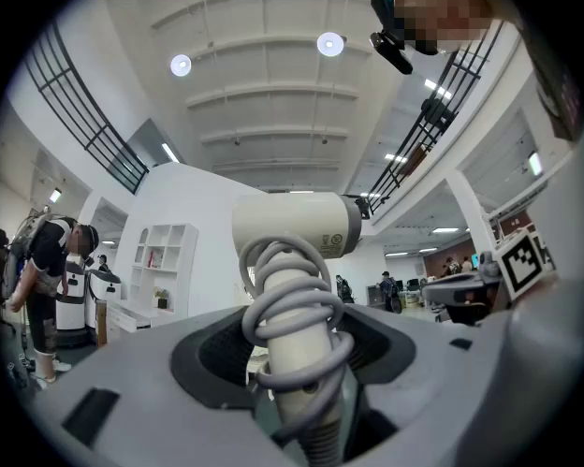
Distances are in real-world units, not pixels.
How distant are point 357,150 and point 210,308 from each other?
554.7 cm

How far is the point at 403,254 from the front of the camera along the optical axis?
4550 millimetres

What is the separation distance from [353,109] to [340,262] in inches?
197.92

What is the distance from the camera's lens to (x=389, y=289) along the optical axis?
314.1cm

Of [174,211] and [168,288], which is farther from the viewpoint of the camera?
[174,211]

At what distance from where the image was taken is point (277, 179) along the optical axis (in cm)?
644.5

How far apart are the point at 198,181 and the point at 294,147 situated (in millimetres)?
4097

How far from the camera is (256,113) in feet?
12.63

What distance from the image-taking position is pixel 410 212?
2436 mm

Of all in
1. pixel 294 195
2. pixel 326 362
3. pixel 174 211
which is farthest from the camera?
pixel 174 211

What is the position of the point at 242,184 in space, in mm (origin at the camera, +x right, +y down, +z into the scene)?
(-798, -792, 2155)

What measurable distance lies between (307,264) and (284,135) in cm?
577.2

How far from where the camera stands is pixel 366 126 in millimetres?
3355

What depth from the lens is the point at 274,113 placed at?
386.1 cm

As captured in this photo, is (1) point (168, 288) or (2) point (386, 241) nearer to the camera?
(1) point (168, 288)

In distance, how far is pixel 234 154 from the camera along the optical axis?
516.1 cm

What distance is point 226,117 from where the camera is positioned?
3848mm

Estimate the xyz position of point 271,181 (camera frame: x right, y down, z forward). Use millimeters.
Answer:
(-973, -2539, 6534)

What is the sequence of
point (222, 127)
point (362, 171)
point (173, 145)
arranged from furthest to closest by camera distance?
point (362, 171), point (222, 127), point (173, 145)

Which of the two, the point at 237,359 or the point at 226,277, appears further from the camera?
the point at 226,277

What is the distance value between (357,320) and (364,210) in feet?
14.37

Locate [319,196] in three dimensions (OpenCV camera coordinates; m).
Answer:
(0.027, -0.037, 0.136)

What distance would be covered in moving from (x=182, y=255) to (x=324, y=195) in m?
1.94
